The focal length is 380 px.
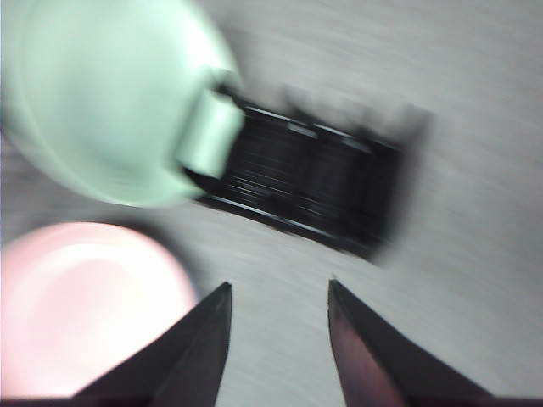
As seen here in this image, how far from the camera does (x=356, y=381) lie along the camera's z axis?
90mm

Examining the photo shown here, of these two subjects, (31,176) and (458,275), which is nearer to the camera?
(458,275)

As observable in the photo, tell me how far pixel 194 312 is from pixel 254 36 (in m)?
0.416

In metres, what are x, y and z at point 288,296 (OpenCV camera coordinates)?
(0.009, 0.086, 0.350)

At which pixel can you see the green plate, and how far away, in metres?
(103, 102), 0.331 metres

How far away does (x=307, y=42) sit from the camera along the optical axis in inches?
17.26

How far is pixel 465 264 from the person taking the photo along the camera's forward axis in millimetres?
341

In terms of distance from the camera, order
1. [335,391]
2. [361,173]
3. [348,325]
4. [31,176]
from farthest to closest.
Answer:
[31,176] > [361,173] > [335,391] > [348,325]

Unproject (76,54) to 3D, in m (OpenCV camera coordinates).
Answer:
(-0.164, -0.120, 0.313)

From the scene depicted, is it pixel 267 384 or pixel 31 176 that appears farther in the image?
pixel 31 176

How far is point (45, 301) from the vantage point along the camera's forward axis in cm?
37.2

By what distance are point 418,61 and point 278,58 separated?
153 millimetres

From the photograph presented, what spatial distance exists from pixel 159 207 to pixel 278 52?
0.723 ft

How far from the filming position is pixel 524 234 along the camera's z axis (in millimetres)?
344

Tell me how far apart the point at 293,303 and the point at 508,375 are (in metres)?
0.183

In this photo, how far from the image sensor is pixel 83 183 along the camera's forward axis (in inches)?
11.64

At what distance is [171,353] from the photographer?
0.080 m

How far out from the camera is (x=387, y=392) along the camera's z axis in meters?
0.071

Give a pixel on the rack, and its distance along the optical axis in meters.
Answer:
(314, 181), 0.367 meters
